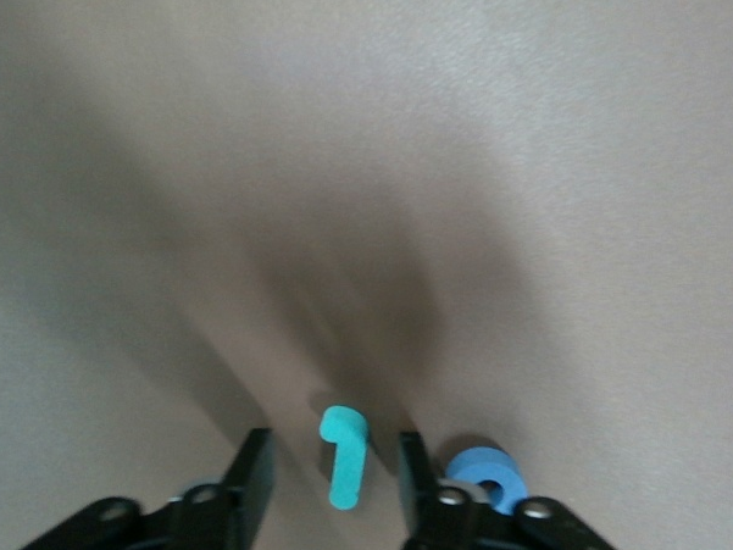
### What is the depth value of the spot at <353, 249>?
0.138 meters

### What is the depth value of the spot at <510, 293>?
0.138 meters

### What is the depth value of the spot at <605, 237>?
0.132 meters

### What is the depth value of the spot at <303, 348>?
0.147 meters

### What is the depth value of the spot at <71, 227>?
0.143 meters

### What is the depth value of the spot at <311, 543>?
0.165 meters

